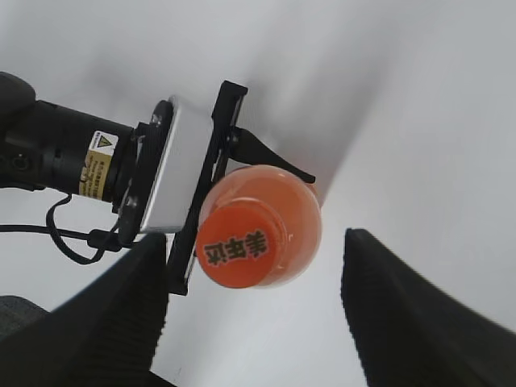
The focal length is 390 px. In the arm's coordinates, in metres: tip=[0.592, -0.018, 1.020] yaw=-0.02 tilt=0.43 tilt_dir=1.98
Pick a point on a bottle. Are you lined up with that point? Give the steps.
Bottle: at (259, 237)
Spot straight below the gripper: (261, 252)
Gap right in the picture ≈ 0.000 m
Gap up in the picture ≈ 0.005 m
Picture right, in the arm's axes = (cos(yaw), sin(yaw)) = (cos(-0.02), sin(-0.02)) = (1.000, -0.020)
Picture up, in the arm's axes = (-sin(yaw), cos(yaw)) = (0.020, 1.000)
Move = gap right × picture right + gap up × picture up = 0.000 × (1.000, -0.020) + 0.005 × (0.020, 1.000) = (0.000, 0.005) m
Target = tip + move = (0.592, -0.018) + (0.000, 0.005) = (0.592, -0.013) m
Length of the move = √(0.000² + 0.005²) = 0.005 m
Lined up (within 0.02 m)? 0.005 < 0.02, so yes
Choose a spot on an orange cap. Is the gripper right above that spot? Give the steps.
Orange cap: at (239, 238)
Spot straight below the gripper: (261, 252)
Gap right in the picture ≈ -0.007 m
Gap up in the picture ≈ 0.005 m
Picture right, in the arm's axes = (cos(yaw), sin(yaw)) = (cos(-0.02), sin(-0.02)) = (1.000, -0.020)
Picture up, in the arm's axes = (-sin(yaw), cos(yaw)) = (0.020, 1.000)
Move = gap right × picture right + gap up × picture up = -0.007 × (1.000, -0.020) + 0.005 × (0.020, 1.000) = (-0.007, 0.005) m
Target = tip + move = (0.592, -0.018) + (-0.007, 0.005) = (0.585, -0.013) m
Length of the move = √((-0.007)² + 0.005²) = 0.009 m
Lined up (within 0.02 m)? 0.009 < 0.02, so yes
